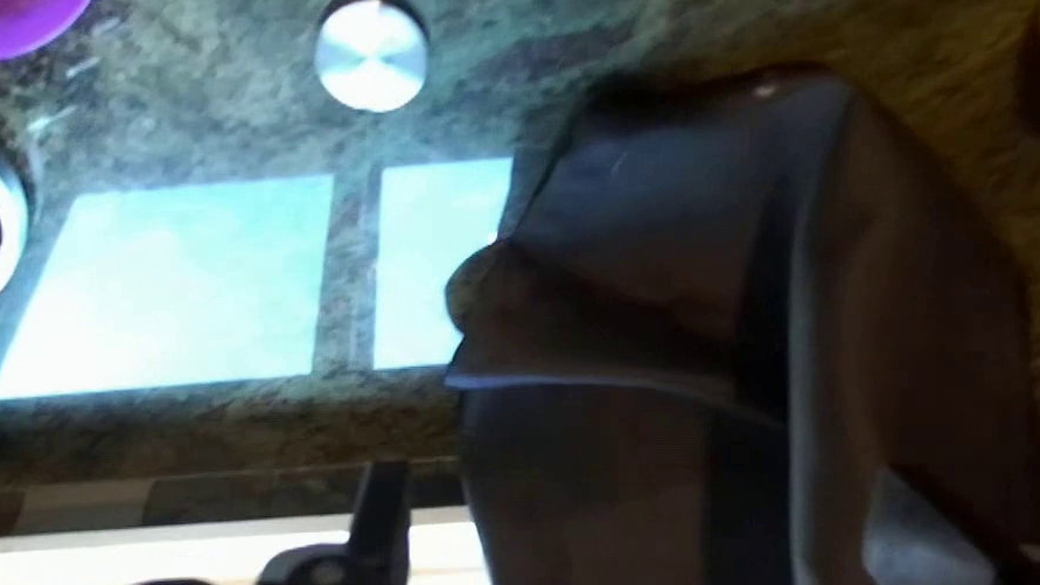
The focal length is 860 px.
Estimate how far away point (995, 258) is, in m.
0.442
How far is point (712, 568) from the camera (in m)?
0.480
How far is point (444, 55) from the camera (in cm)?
42.6
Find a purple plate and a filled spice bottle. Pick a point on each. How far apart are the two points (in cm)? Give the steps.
Purple plate: at (1, 19), depth ≈ 39.4 cm
Filled spice bottle: at (371, 55), depth ≈ 33.1 cm
Gap in the image plane ≈ 18.2 cm
Depth gap = 39.4 − 33.1 = 6.3 cm
Total distance = √(gap in the image plane² + depth gap²) = √(18.2² + 6.3²) = 19.3 cm
